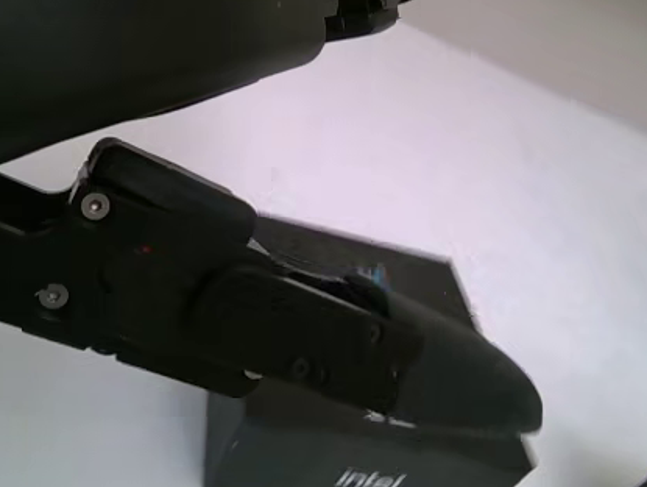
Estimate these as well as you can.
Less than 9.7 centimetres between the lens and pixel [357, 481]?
No.
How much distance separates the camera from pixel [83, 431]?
16.0 centimetres.
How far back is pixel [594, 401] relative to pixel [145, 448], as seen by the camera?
7.3 centimetres.
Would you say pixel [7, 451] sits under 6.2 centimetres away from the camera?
No.
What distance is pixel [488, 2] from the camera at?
49.7 centimetres.
